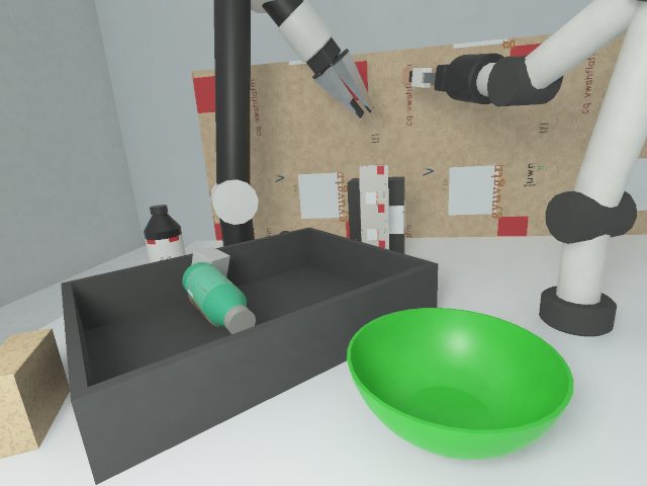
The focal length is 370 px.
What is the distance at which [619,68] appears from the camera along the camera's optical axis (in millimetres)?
352

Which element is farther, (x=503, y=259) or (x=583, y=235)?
(x=503, y=259)

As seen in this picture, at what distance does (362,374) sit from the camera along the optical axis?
330mm

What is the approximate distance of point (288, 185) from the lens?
1020 millimetres

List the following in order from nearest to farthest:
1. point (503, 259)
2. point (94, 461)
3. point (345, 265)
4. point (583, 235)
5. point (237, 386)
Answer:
point (94, 461) → point (237, 386) → point (583, 235) → point (345, 265) → point (503, 259)

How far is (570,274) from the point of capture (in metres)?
0.432

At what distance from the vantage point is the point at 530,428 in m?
0.228

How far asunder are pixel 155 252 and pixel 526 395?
0.605 meters

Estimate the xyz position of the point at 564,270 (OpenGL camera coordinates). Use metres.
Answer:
(0.286, -0.033, -0.439)

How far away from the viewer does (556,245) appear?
2.462ft

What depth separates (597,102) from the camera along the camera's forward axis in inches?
33.16

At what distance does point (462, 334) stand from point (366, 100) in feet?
1.741

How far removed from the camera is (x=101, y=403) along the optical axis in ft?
0.888

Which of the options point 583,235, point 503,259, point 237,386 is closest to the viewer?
point 237,386

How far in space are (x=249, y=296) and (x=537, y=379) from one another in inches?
16.25

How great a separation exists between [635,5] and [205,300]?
504 millimetres

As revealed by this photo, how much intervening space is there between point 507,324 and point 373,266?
0.242 metres

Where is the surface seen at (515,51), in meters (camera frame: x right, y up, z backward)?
(0.435, 0.435, -0.841)

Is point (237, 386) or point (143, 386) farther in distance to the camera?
point (237, 386)

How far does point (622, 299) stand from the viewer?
1.680 feet

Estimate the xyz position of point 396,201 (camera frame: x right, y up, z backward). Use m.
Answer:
(0.133, 0.074, -0.671)

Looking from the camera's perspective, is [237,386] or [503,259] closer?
[237,386]

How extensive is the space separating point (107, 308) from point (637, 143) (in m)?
0.662
